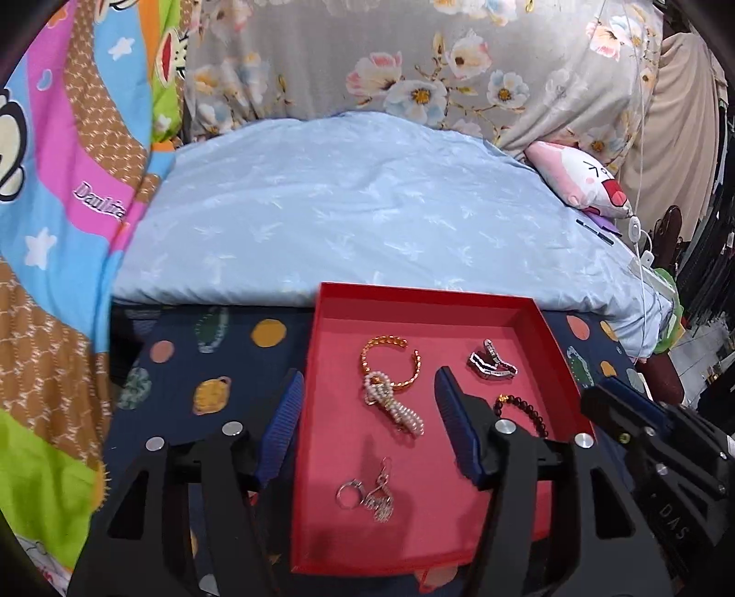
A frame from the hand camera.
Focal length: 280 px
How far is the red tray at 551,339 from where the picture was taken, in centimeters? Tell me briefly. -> Around 24.6 centimeters.
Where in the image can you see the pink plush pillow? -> 579,183
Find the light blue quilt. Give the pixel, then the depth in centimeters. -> 368,211, 41.2 centimeters
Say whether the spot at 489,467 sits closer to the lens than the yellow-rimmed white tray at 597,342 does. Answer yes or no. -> This photo doesn't show any yellow-rimmed white tray.
